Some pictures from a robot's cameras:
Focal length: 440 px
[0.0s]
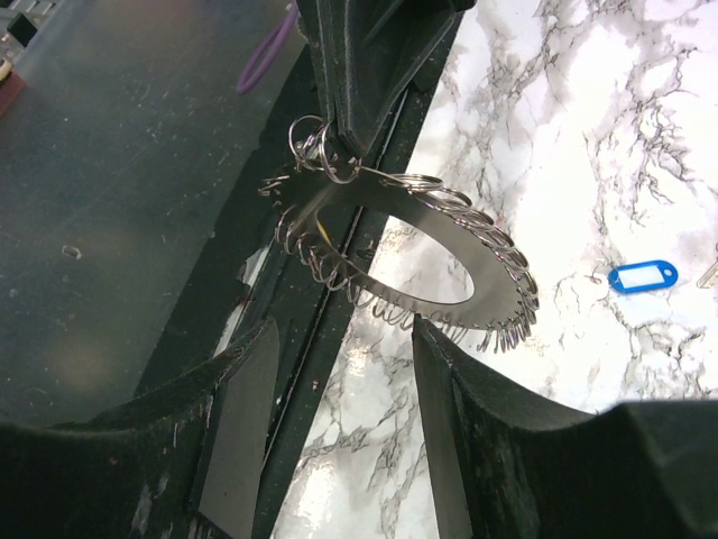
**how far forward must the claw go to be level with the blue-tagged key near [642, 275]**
126mm

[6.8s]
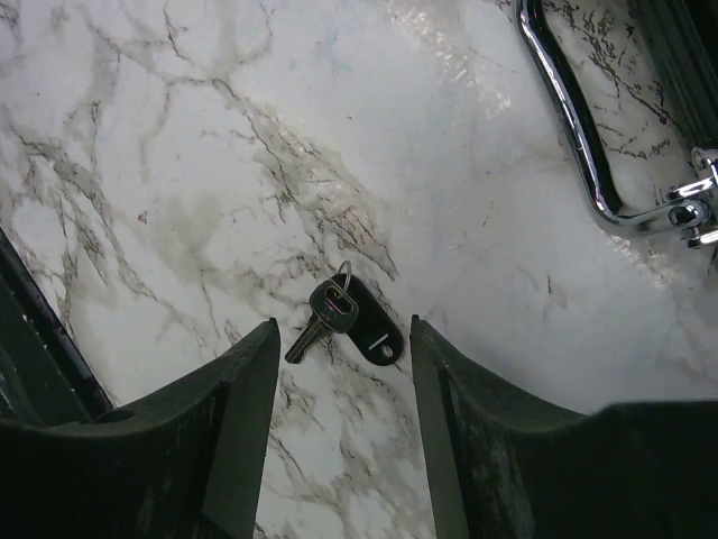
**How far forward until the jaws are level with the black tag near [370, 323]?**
32mm

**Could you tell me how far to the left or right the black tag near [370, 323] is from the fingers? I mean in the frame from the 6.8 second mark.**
right 10mm

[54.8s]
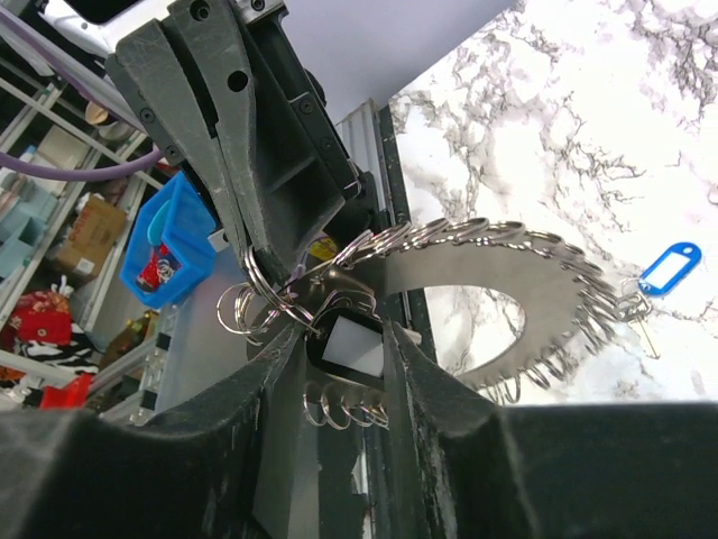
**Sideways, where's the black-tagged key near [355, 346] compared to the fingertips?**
right 4mm

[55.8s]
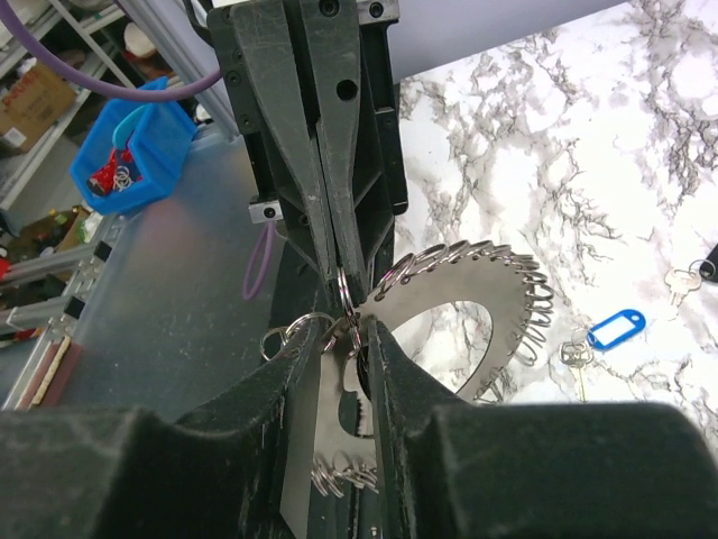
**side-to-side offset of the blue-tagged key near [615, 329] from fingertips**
right 218mm

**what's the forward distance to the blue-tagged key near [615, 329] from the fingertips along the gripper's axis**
115mm

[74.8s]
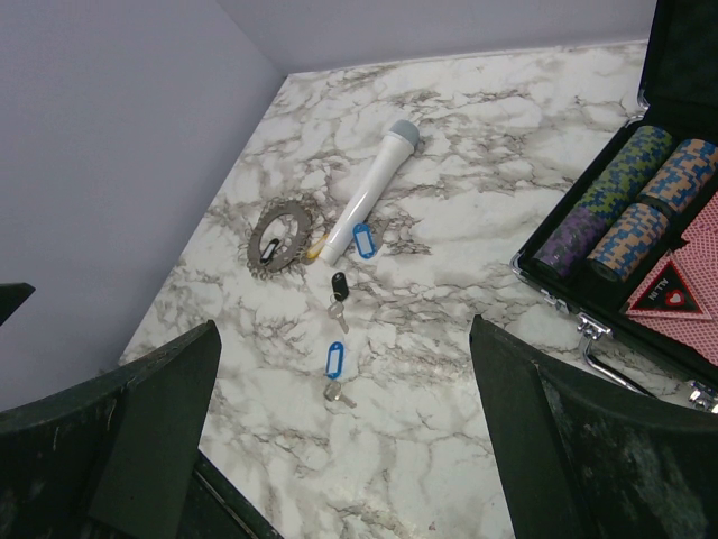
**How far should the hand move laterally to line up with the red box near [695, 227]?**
right 301mm

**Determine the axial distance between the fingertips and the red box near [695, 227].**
194mm

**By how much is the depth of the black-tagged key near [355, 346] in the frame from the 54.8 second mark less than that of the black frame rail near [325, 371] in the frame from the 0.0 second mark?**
185mm

